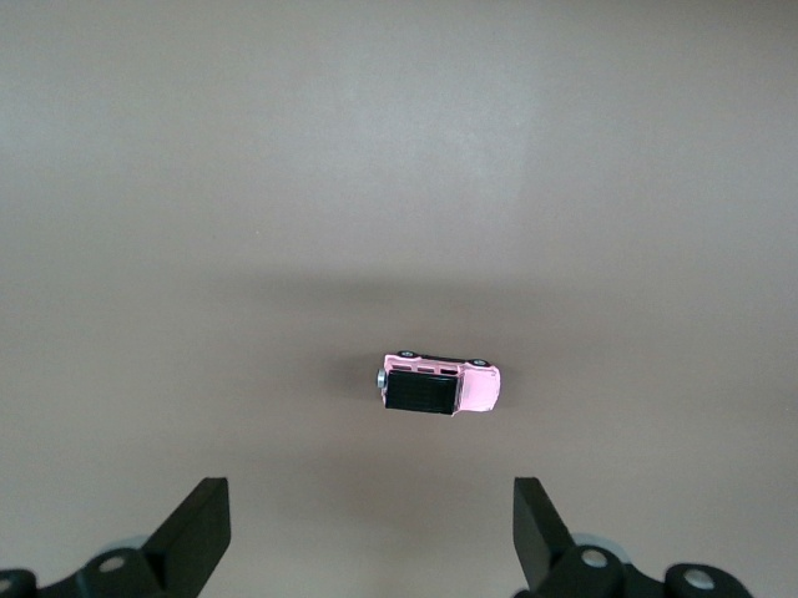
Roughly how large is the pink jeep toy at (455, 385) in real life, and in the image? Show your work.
True size ≈ 12.9 cm
Edges: (377, 377), (499, 390)
Size in the image = sqrt((499 - 377)^2 + (390 - 377)^2) = 123 px
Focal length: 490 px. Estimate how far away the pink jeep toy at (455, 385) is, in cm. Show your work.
Distance = focal length * true size / size in the image = 490 * 12.9 / 123 = 51.4 cm
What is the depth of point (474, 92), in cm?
47.0
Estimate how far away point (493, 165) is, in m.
0.485
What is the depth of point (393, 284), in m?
0.515
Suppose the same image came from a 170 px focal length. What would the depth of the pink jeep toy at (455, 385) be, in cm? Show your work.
Distance = focal length * true size / size in the image = 170 * 12.9 / 123 = 17.8 cm
